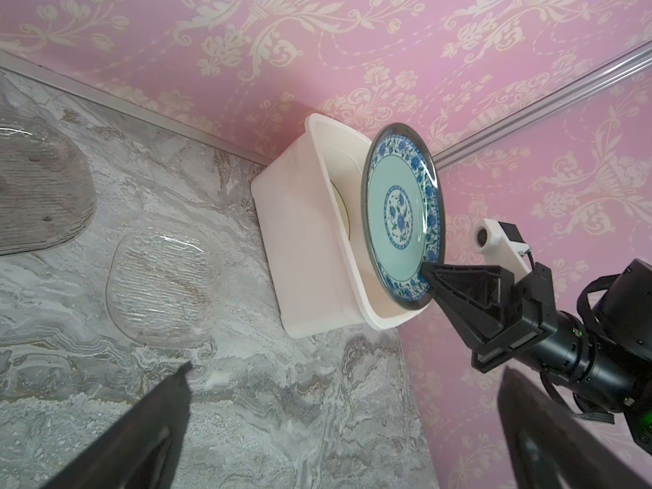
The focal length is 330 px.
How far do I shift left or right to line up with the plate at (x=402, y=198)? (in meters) Right 0.059 m
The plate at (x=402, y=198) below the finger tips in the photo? No
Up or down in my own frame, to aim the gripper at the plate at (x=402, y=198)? Down
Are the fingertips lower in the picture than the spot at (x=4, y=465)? No
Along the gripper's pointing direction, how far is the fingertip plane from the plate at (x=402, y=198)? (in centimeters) About 22.0 cm
